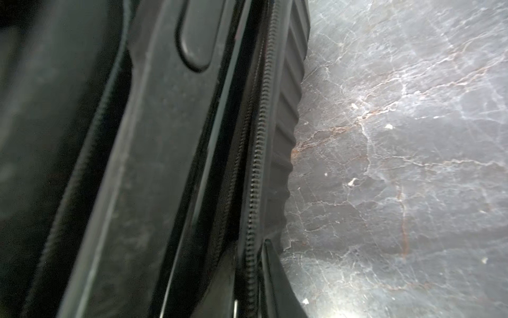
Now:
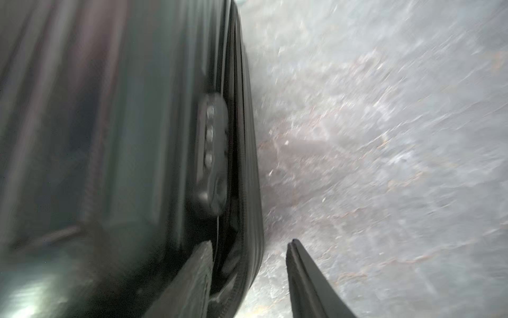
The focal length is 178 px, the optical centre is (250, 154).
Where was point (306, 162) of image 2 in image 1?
[431, 163]
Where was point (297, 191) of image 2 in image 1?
[405, 221]
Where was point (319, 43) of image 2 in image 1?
out of view
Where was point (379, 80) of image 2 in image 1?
out of view
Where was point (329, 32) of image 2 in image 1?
out of view
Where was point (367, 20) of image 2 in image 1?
out of view
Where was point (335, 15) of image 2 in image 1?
out of view
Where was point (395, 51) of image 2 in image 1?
out of view
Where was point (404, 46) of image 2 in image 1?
out of view
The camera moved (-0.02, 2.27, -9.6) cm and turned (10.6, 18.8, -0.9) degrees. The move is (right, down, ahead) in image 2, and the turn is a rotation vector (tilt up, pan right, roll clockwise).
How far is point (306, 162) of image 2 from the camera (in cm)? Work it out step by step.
Same point in image 1: (431, 163)
Lens distortion: small
Corrected for the turn = (431, 163) rotated by (-10.6, -18.8, 0.9) degrees = (342, 193)
Disparity in x = 342 − 306 = 36 px
Pixels from centre = 342 − 250 = 92 px
Depth = (focal length × move right − pixels from centre × move ahead) ÷ disparity = (178 × (-0.02) − 92 × (-9.6)) ÷ 36 = (-3.56 − (-883.2)) ÷ 36 = 879.64 ÷ 36 = 24.4 cm
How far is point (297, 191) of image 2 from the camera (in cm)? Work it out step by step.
Same point in image 1: (405, 221)
Lens distortion: small
Corrected for the turn = (405, 221) rotated by (-10.6, -18.8, 0.9) degrees = (329, 246)
Disparity in y = 246 − 191 = 55 px
Pixels from centre = 246 − 154 = 92 px
Depth = (focal length × move down − pixels from centre × move ahead) ÷ disparity = (178 × 2.27 − 92 × (-9.6)) ÷ 55 = (404.06 − (-883.2)) ÷ 55 = 1287.26 ÷ 55 = 23.4 cm
